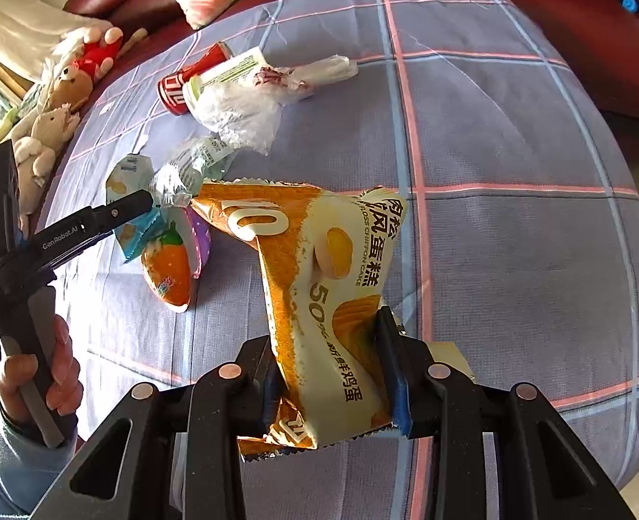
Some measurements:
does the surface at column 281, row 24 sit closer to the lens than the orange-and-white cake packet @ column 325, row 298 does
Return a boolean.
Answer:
false
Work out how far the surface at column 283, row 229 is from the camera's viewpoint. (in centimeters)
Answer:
9
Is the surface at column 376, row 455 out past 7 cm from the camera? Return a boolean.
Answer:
true
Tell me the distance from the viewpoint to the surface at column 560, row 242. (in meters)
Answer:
0.15
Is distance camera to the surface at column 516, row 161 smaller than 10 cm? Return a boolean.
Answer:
false
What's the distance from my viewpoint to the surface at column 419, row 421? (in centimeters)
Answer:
6
